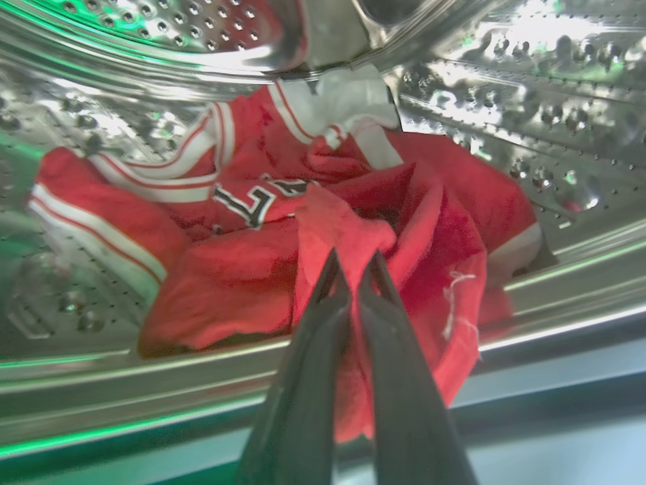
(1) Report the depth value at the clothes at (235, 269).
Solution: Approximately 179 mm.
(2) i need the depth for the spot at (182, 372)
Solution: Approximately 144 mm.
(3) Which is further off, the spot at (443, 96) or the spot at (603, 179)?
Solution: The spot at (443, 96).
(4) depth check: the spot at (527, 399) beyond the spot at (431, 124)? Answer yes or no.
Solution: No.
